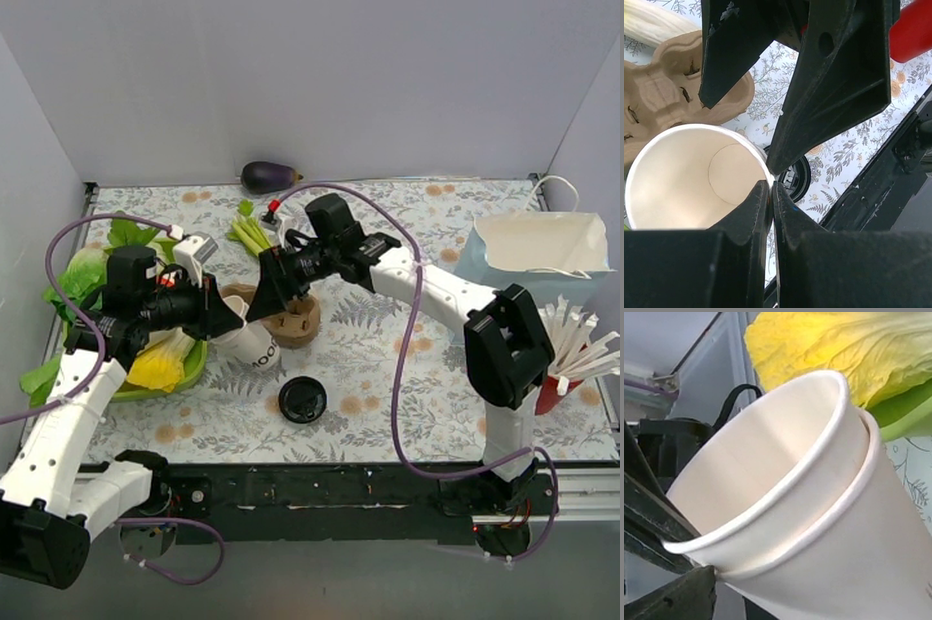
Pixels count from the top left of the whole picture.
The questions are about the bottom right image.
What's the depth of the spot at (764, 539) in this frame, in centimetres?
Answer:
13.3 cm
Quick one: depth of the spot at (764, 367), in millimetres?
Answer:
335 mm
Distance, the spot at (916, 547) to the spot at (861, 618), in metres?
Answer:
0.033 m
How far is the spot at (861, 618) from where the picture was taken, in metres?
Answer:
0.155 m
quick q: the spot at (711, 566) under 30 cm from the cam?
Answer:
yes
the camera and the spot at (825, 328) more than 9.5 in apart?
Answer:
yes
